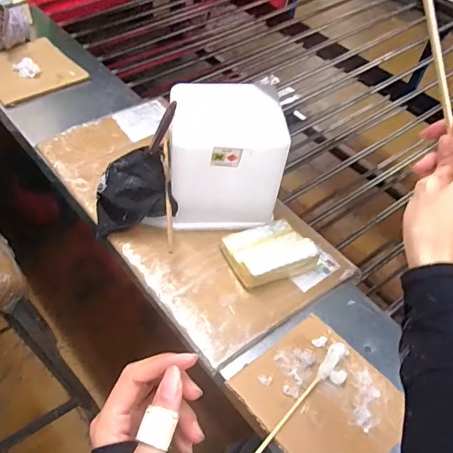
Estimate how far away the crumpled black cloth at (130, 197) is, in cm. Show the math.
Endpoints: (132, 150), (131, 229)
True size ~ 11.6 cm
Size in pixels = sqrt((132 - 131)**2 + (229 - 150)**2) = 79 px
Focal length ~ 430 px
Depth = focal length * true size / size in pixels = 430 * 11.6 / 79 = 63.1 cm
